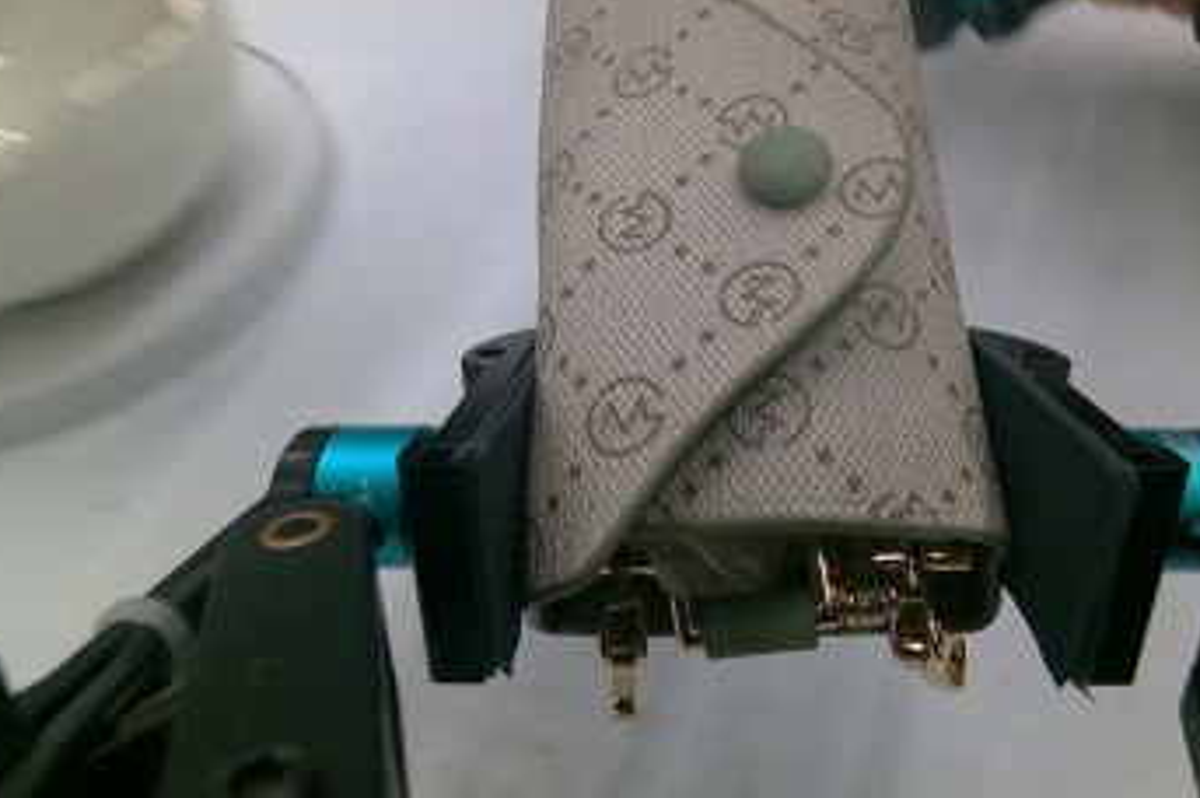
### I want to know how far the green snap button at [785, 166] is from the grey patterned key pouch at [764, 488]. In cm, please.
3.9 cm.

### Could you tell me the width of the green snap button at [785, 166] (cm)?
1.1 cm.

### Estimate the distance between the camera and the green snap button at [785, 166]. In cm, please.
9.3 cm.

